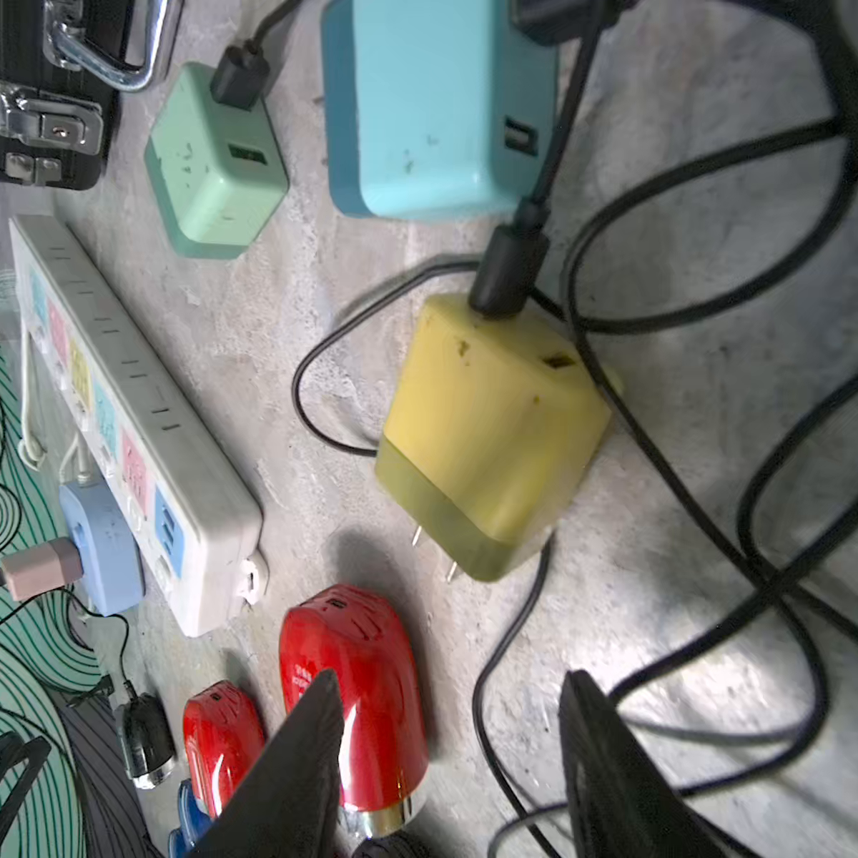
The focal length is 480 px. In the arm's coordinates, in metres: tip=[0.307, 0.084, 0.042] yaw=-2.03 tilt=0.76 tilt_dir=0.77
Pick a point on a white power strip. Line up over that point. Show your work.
White power strip: at (189, 508)
Spot straight below the gripper: (553, 602)
Gap right in the picture ≈ -0.160 m
Gap up in the picture ≈ -0.011 m, ignoring height (the point only appears above the landing spot because of the viewpoint)
Picture right, in the arm's axes = (cos(yaw), sin(yaw)) = (cos(-2.03), sin(-2.03)) = (-0.443, -0.896)
Picture up, in the arm's axes = (-sin(yaw), cos(yaw)) = (0.896, -0.443)
Move = gap right · picture right + gap up · picture up = -0.160 · (-0.443, -0.896) + (-0.011) · (0.896, -0.443) = (0.061, 0.148) m
New position = tip + move = (0.307, 0.084) + (0.061, 0.148) = (0.368, 0.232) m
Distance to move = √(0.061² + 0.148²) = 0.160 m
Lined up before the move (within 0.02 m)? 0.160 ≥ 0.02, so no
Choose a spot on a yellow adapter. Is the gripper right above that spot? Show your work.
Yellow adapter: at (499, 415)
Spot straight below the gripper: (553, 602)
Gap right in the picture ≈ 0.002 m
Gap up in the picture ≈ 0.051 m
Picture right, in the arm's axes = (cos(yaw), sin(yaw)) = (cos(-2.03), sin(-2.03)) = (-0.443, -0.896)
Picture up, in the arm's axes = (-sin(yaw), cos(yaw)) = (0.896, -0.443)
Move = gap right · picture right + gap up · picture up = 0.002 · (-0.443, -0.896) + 0.051 · (0.896, -0.443) = (0.045, -0.024) m
New position = tip + move = (0.307, 0.084) + (0.045, -0.024) = (0.352, 0.060) m
Distance to move = √(0.045² + (-0.024)²) = 0.051 m
Lined up (within 0.02 m)? 0.051 ≥ 0.02, so no
